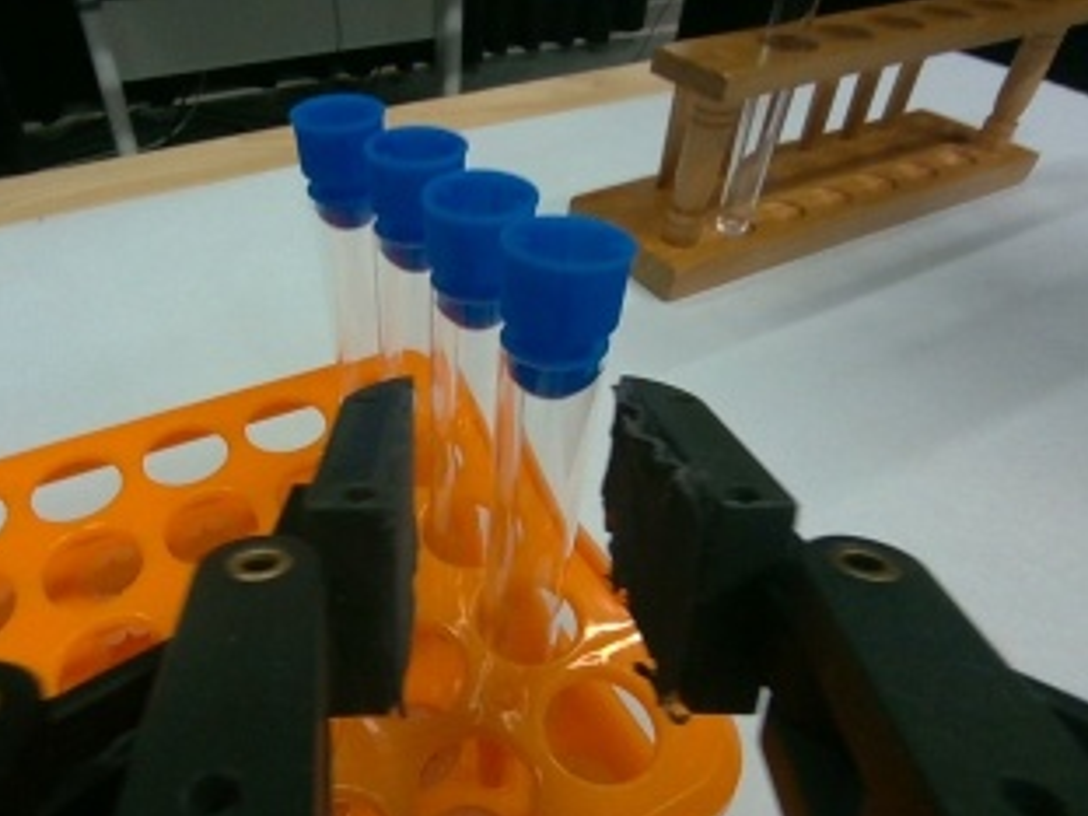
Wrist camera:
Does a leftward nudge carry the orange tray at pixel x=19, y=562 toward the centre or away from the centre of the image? away from the centre
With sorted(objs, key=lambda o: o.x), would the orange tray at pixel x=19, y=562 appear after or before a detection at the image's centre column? before
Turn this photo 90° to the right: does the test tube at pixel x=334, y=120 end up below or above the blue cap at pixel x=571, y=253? above
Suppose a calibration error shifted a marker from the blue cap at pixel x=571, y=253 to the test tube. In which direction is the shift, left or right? left
